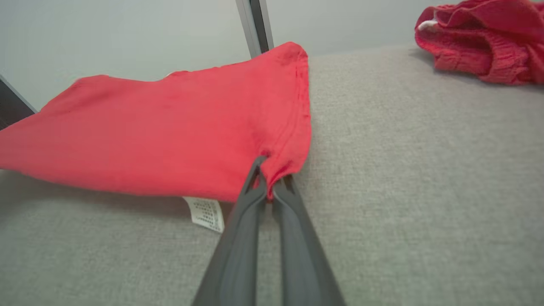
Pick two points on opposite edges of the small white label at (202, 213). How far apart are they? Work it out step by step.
Physical size ≈ 1.7 cm
Edge pixels: (201, 225), (205, 199)
Apparent size = sqrt((205 - 201)^2 + (225 - 199)^2) = 26 px
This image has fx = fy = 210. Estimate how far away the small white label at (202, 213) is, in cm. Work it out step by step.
Distance = focal length * physical size / apparent size = 210 * 1.7 / 26 = 13.7 cm
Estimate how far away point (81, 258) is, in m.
0.13
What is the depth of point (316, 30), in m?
0.60
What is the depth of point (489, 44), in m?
0.18
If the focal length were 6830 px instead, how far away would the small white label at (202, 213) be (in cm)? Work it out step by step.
Distance = focal length * physical size / apparent size = 6830 * 1.7 / 26 = 446.6 cm
